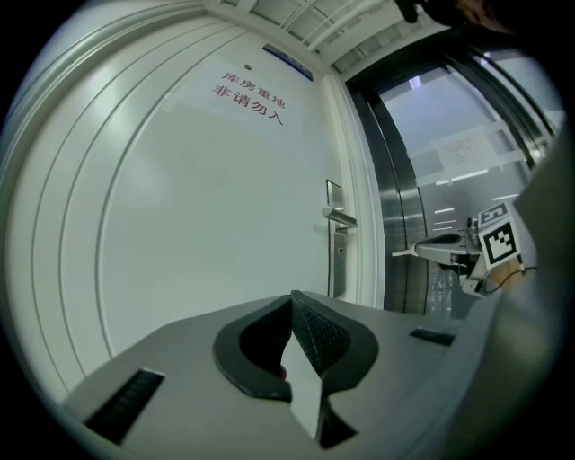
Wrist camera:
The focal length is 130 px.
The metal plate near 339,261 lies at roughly 341 mm from the camera.
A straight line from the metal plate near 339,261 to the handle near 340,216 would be 140 mm long.
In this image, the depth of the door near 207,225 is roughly 180 mm.
